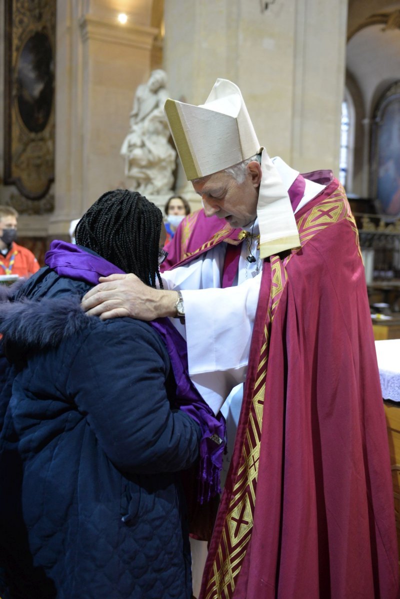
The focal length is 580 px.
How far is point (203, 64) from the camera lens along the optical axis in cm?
570

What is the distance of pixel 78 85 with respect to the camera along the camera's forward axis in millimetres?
8859

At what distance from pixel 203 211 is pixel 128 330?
1.15m

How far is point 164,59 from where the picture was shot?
618 centimetres

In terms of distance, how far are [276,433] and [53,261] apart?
0.78m

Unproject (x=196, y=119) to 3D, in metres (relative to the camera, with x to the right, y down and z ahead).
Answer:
(-0.01, -0.58, 1.85)

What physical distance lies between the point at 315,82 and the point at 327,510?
5542mm

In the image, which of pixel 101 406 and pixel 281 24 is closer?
pixel 101 406

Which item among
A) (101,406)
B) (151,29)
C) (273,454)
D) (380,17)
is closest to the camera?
(101,406)

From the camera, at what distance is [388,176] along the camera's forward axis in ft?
58.5

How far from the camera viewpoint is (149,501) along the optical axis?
4.56 feet

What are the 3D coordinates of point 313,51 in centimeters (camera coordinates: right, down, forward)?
(122, -267, 621)

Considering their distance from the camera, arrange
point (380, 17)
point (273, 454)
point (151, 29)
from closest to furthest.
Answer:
point (273, 454) < point (151, 29) < point (380, 17)

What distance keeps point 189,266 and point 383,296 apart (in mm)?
11292

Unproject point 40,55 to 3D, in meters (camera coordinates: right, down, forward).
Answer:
(-3.04, -4.67, 11.04)

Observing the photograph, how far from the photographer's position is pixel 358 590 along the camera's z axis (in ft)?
5.64

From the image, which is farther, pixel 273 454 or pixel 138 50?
pixel 138 50

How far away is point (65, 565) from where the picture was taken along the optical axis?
1363mm

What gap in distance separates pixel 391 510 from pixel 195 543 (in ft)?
2.70

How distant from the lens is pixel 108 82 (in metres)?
8.68

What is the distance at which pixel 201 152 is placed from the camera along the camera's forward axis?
71.5 inches

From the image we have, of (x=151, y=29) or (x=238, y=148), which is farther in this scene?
(x=151, y=29)
